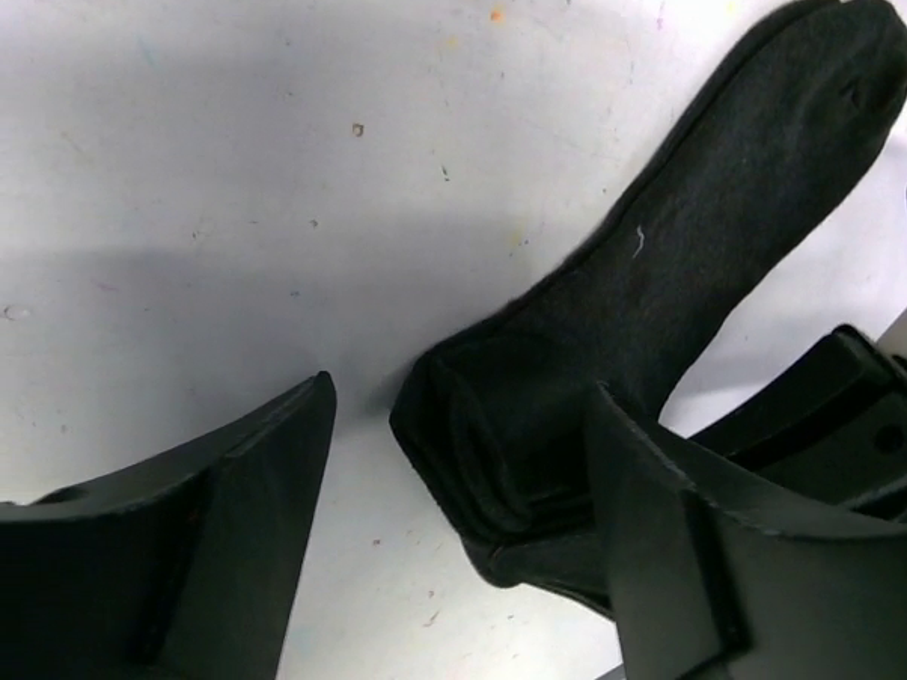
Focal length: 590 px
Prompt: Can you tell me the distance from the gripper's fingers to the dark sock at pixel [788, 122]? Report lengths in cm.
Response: I'd put it at 15.8cm.

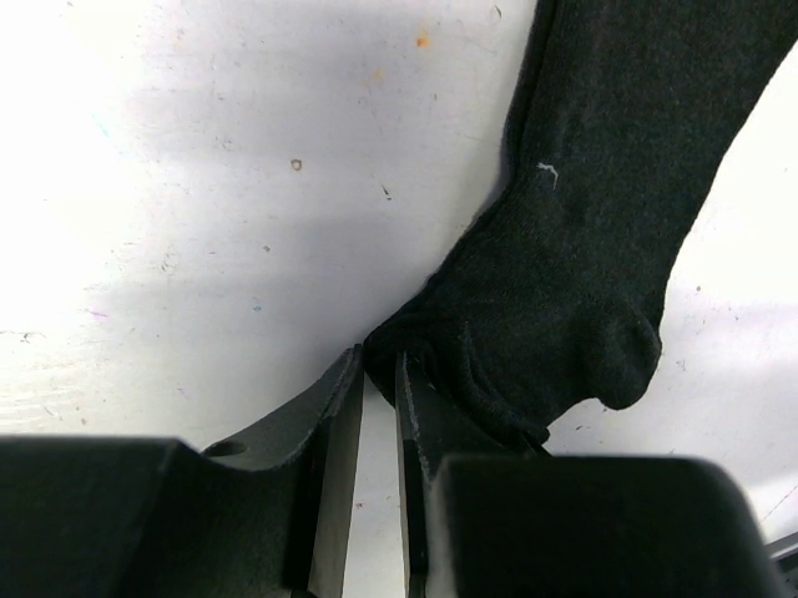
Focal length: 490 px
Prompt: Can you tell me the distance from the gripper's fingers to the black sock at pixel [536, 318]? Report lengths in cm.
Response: I'd put it at 5.6cm.

